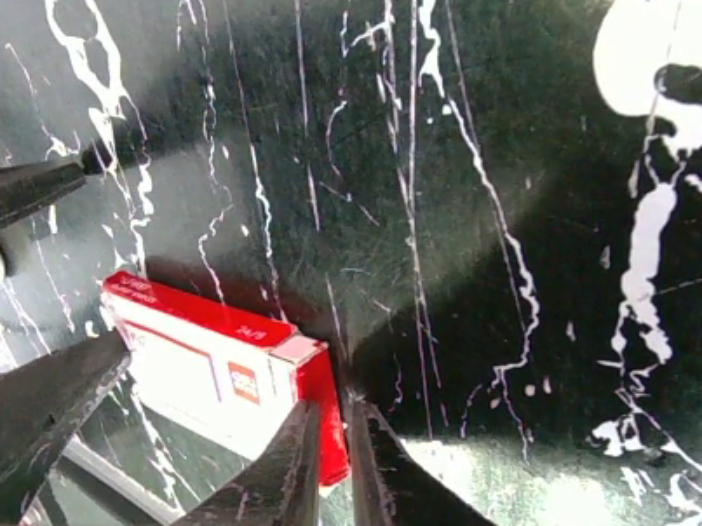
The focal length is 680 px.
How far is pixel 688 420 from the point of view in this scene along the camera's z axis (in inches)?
3.81

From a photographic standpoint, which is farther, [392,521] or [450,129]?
[450,129]

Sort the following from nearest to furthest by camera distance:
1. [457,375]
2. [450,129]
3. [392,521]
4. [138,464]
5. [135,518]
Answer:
1. [392,521]
2. [450,129]
3. [457,375]
4. [138,464]
5. [135,518]

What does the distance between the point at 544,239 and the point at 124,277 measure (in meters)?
0.13

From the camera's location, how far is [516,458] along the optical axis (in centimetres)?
12.3

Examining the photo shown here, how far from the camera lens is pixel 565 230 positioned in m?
0.10

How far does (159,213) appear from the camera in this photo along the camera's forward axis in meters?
0.17

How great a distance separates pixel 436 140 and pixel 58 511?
0.37 metres

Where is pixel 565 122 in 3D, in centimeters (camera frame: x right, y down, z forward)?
(2.8, -1.8, 9.2)

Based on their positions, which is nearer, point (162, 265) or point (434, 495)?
point (434, 495)

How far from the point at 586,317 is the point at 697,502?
34 mm

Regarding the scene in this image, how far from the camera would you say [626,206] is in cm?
9.1

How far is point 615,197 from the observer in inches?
3.58

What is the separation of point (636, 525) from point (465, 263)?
5.3cm

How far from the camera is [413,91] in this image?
0.345ft

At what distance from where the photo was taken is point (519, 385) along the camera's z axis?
11.5 cm

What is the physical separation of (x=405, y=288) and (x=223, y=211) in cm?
4.9

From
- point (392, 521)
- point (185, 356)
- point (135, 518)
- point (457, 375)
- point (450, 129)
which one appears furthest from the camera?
point (135, 518)

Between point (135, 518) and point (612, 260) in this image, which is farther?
point (135, 518)

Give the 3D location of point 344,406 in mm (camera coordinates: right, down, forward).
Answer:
(-2, 33, 152)

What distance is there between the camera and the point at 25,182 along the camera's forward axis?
0.525 feet

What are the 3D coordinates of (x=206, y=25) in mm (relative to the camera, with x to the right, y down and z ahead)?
(-26, -43, 129)

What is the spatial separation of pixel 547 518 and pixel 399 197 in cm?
6.6
